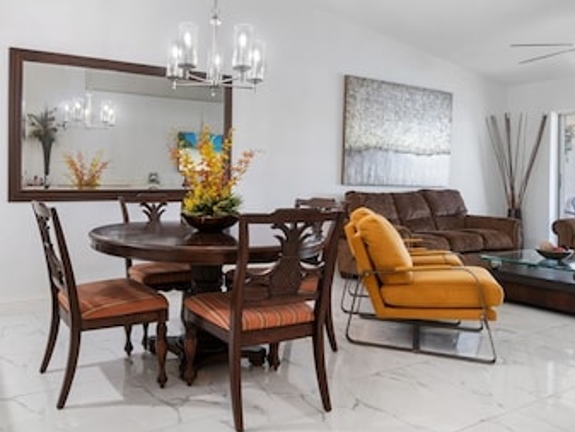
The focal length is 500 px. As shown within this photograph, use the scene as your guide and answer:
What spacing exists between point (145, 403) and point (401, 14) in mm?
4576

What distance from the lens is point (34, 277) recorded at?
3.68 m

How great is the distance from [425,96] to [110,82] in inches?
157

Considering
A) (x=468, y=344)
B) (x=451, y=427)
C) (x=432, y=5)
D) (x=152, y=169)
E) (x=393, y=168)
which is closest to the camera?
(x=451, y=427)

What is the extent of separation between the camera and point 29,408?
7.14 feet

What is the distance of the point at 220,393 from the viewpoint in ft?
8.14

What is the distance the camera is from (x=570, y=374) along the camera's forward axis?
303 centimetres

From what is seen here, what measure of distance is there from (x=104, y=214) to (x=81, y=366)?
157 cm

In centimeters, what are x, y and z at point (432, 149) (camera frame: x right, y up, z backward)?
(176, 85, -647)

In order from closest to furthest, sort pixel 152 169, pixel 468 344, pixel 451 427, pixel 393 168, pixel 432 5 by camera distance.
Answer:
pixel 451 427, pixel 468 344, pixel 152 169, pixel 432 5, pixel 393 168

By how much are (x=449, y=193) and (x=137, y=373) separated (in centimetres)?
471

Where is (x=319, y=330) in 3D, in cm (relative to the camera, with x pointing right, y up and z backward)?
(13, -52, -239)

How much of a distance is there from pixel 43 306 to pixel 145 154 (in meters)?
1.48

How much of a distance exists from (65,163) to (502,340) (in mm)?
3369

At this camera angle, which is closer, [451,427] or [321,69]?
[451,427]

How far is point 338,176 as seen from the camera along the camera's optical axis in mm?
5549

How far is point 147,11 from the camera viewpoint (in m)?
4.02

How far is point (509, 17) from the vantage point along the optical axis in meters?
5.20

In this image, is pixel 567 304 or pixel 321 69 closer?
pixel 567 304

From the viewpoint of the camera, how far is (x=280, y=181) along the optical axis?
16.5 feet

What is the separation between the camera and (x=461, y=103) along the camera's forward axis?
6.84m

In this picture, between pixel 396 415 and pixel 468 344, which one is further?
pixel 468 344

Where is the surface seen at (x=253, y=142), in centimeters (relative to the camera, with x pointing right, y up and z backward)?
(-35, 72, -478)
